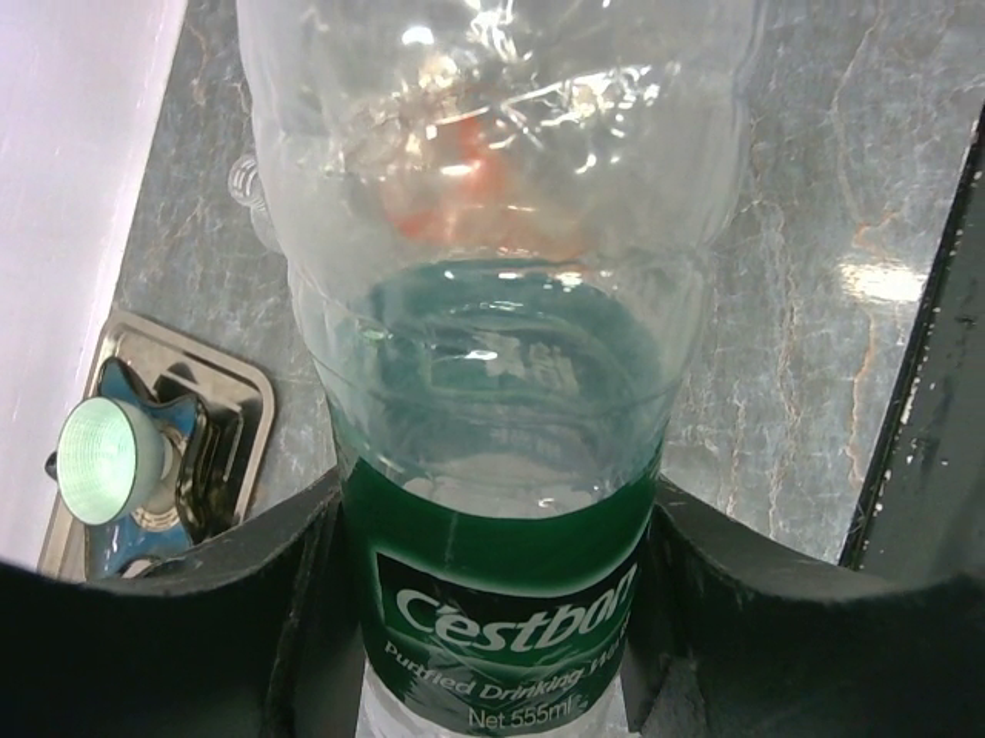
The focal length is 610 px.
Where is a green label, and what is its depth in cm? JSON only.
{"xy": [497, 615], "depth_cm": 8.3}
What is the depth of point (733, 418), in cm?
37.2
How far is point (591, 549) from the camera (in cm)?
8.0
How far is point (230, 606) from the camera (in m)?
0.06
